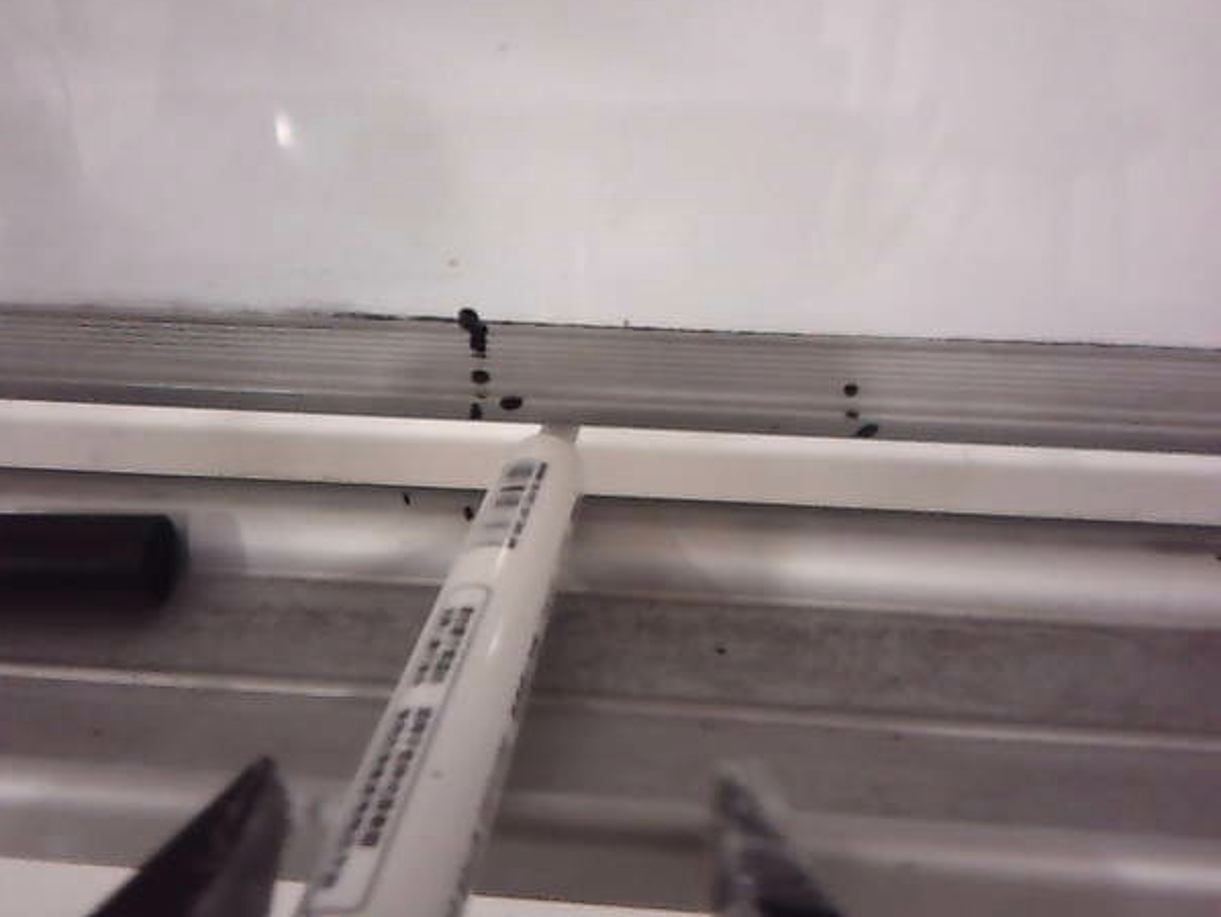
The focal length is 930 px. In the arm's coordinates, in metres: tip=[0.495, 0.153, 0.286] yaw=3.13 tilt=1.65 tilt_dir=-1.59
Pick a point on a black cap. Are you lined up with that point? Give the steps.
Black cap: pixel (64, 558)
Spot straight below the gripper: (492, 785)
Error right in the picture ≈ -0.074 m
Error up in the picture ≈ 0.051 m
Picture right, in the arm's axes = (cos(yaw), sin(yaw)) = (cos(3.13), sin(3.13)) = (-1.000, 0.012)
Picture up, in the arm's axes = (-sin(yaw), cos(yaw)) = (-0.012, -1.000)
Move = error right × picture right + error up × picture up = -0.074 × (-1.000, 0.012) + 0.051 × (-0.012, -1.000) = (0.073, -0.052) m
Target = tip + move = (0.495, 0.153) + (0.073, -0.052) = (0.568, 0.101) m
Distance to move = √(0.073² + (-0.052)²) = 0.090 m
Lined up (within 0.02 m)? 0.090 ≥ 0.02, so no
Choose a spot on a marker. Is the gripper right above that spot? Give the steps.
Marker: pixel (460, 693)
Spot straight below the gripper: (492, 785)
Error right in the picture ≈ -0.004 m
Error up in the picture ≈ 0.009 m
Picture right, in the arm's axes = (cos(yaw), sin(yaw)) = (cos(3.13), sin(3.13)) = (-1.000, 0.012)
Picture up, in the arm's axes = (-sin(yaw), cos(yaw)) = (-0.012, -1.000)
Move = error right × picture right + error up × picture up = -0.004 × (-1.000, 0.012) + 0.009 × (-0.012, -1.000) = (0.004, -0.009) m
Target = tip + move = (0.495, 0.153) + (0.004, -0.009) = (0.499, 0.144) m
Distance to move = √(0.004² + (-0.009)²) = 0.010 m
Lined up (within 0.02 m)? 0.010 < 0.02, so yes
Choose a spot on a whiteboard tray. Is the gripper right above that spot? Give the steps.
Whiteboard tray: pixel (895, 632)
Spot straight below the gripper: (492, 785)
Error right in the picture ≈ 0.056 m
Error up in the picture ≈ 0.048 m
Picture right, in the arm's axes = (cos(yaw), sin(yaw)) = (cos(3.13), sin(3.13)) = (-1.000, 0.012)
Picture up, in the arm's axes = (-sin(yaw), cos(yaw)) = (-0.012, -1.000)
Move = error right × picture right + error up × picture up = 0.056 × (-1.000, 0.012) + 0.048 × (-0.012, -1.000) = (-0.057, -0.047) m
Target = tip + move = (0.495, 0.153) + (-0.057, -0.047) = (0.438, 0.106) m
Distance to move = √((-0.057)² + (-0.047)²) = 0.074 m
Lined up (within 0.02 m)? 0.074 ≥ 0.02, so no
